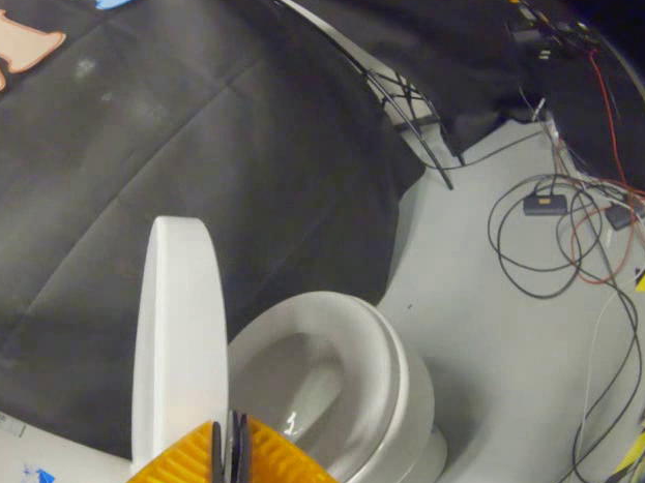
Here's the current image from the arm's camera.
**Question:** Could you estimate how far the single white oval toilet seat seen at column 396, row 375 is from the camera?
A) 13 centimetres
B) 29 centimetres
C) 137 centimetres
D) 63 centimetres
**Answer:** B) 29 centimetres

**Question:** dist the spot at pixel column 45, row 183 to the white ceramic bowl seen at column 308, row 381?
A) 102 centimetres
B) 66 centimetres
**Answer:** B) 66 centimetres

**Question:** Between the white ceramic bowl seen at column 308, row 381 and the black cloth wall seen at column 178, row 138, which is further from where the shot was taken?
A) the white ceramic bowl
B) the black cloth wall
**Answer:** B) the black cloth wall

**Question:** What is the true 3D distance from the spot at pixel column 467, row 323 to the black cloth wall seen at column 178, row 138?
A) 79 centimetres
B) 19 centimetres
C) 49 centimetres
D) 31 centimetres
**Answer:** A) 79 centimetres

